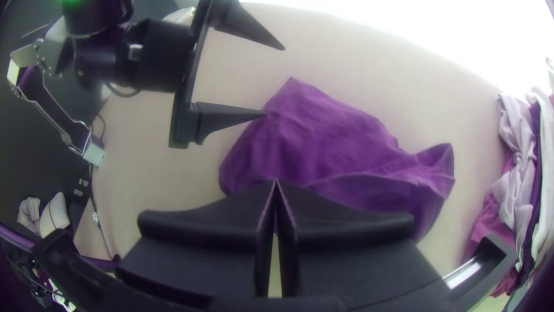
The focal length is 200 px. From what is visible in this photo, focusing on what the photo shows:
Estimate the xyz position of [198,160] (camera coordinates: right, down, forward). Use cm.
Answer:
(-12.8, 4.5, 29.9)

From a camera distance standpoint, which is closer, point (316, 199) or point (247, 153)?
point (316, 199)

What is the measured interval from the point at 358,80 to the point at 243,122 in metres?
0.21

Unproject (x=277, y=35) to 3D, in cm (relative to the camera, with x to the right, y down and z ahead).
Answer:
(-0.1, -21.8, 41.1)

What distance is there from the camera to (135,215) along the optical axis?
0.918 ft

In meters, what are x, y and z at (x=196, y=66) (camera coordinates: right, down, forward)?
(-0.072, -0.058, 0.158)

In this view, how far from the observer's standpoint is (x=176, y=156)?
316 millimetres

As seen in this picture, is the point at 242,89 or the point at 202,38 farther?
the point at 242,89

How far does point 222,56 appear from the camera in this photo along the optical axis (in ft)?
1.40

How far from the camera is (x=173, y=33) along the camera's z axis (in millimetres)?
132

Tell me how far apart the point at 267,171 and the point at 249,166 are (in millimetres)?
19

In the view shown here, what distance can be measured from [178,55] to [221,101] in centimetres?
21.0

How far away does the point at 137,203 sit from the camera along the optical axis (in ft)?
0.96

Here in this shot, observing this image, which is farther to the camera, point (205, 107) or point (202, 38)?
point (205, 107)

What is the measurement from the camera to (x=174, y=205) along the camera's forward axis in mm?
270

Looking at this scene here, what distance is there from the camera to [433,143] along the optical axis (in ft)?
0.69

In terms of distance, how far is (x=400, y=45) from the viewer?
308 millimetres

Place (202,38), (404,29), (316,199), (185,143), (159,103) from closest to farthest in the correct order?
1. (316,199)
2. (202,38)
3. (185,143)
4. (404,29)
5. (159,103)

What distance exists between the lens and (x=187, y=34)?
5.46 inches

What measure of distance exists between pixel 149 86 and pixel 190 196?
0.626 feet

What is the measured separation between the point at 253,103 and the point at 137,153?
11.25 inches

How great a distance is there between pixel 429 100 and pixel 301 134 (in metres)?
0.23

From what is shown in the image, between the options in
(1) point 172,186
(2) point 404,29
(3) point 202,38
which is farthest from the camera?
(2) point 404,29
